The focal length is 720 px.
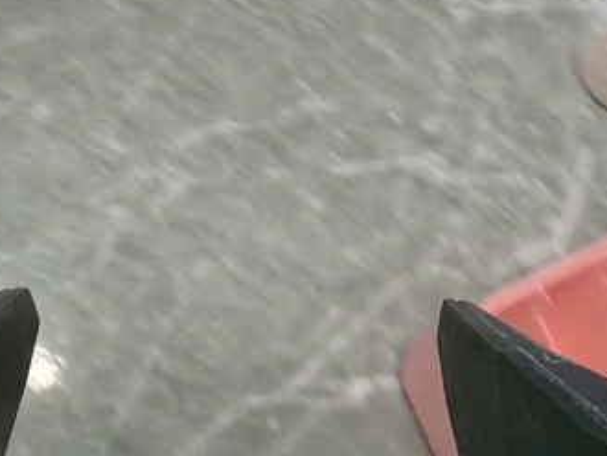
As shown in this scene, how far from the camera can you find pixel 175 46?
16.51 inches

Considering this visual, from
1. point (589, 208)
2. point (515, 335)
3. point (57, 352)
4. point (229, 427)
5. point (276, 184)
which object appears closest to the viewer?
point (515, 335)

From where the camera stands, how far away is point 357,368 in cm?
40.6

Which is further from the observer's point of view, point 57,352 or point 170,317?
point 170,317

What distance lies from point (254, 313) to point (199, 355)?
39 mm

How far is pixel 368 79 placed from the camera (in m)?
0.476

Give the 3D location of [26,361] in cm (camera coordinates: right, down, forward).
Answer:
(-5.7, 2.7, 14.4)

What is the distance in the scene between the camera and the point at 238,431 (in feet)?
1.196

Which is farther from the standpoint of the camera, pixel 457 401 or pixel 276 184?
pixel 276 184

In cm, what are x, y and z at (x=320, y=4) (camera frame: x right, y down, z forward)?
(1.1, -14.8, 47.9)

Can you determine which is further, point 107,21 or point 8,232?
point 107,21

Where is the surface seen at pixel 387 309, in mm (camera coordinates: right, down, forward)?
(49, 48, 427)

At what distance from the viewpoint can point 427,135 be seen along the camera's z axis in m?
0.485

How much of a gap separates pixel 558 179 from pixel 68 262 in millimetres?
350

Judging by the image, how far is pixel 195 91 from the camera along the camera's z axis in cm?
41.6

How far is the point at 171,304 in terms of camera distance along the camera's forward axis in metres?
0.370

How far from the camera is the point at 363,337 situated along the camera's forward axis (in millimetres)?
414

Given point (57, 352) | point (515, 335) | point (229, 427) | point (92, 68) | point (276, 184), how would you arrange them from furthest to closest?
point (276, 184) → point (92, 68) → point (229, 427) → point (57, 352) → point (515, 335)

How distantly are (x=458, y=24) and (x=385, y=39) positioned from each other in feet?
0.235

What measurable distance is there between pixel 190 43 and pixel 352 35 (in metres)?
0.117

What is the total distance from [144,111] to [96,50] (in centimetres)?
4.3

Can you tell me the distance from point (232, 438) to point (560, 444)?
0.292m

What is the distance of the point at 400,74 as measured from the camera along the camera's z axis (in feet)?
1.610
